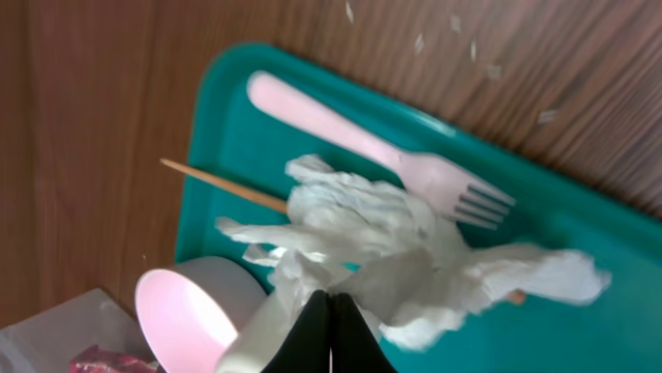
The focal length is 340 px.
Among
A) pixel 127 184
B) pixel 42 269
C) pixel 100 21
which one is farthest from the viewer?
pixel 42 269

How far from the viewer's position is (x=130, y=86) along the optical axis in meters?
0.27

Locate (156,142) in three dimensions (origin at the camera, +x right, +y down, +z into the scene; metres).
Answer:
(-0.143, -0.037, 0.273)

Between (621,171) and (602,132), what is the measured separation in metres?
0.02

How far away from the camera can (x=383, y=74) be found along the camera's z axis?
6.82 inches

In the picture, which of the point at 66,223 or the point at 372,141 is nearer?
the point at 372,141

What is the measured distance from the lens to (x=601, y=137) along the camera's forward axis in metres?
0.14

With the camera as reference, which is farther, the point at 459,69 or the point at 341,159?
the point at 341,159

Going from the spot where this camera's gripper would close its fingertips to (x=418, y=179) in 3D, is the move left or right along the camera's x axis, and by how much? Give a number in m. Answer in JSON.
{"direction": "right", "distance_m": 0.043}

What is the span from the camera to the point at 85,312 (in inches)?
14.37

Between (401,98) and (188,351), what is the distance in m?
0.26

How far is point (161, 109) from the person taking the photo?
257mm

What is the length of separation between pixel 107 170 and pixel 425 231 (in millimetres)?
305

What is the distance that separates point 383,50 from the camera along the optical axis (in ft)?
0.56

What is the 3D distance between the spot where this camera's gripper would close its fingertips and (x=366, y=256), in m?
0.08

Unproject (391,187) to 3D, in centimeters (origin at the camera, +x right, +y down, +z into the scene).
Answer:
(3.1, 0.0, 17.6)

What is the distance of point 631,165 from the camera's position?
138 millimetres

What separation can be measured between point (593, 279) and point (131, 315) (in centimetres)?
43.3

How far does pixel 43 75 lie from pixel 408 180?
0.37 meters

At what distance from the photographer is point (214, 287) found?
22.2 centimetres

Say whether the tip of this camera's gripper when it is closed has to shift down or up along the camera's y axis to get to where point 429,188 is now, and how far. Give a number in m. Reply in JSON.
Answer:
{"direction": "up", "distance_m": 0.034}

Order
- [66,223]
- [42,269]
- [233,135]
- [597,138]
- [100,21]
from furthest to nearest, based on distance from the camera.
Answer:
[42,269]
[66,223]
[100,21]
[233,135]
[597,138]

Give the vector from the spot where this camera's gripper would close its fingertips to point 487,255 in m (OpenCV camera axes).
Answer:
(0.071, -0.003, 0.056)

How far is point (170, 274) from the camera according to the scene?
0.752 ft

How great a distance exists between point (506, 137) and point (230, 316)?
0.622 ft

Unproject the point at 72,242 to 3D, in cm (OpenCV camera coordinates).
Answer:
(-31.3, 6.7, 40.1)
